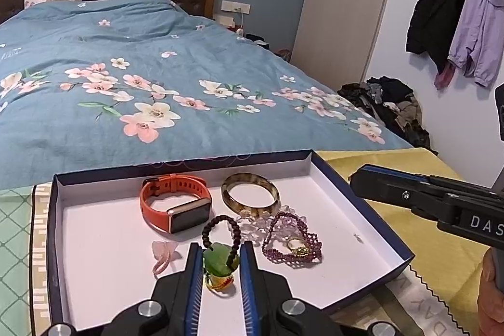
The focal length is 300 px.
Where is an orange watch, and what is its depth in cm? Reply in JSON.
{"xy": [185, 216], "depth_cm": 24.7}
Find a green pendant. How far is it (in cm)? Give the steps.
Pixel: (214, 257)
Edge pixels: (221, 243), (221, 277)
Size in pixels = 277 − 243 = 34 px
Real size ≈ 1.5 cm
Distance from the camera = focal length × real size / size in pixels = 300 × 1.5 / 34 = 13.2 cm
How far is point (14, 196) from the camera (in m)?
0.243
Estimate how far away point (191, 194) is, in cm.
29.8
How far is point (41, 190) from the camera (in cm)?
25.9
